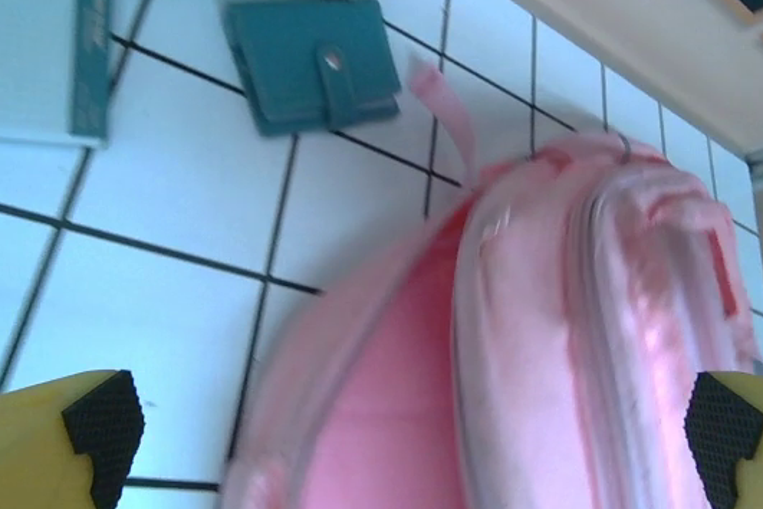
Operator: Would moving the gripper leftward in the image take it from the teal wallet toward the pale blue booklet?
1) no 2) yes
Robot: 2) yes
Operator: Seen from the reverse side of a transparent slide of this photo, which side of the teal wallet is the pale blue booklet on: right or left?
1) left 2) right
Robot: 2) right
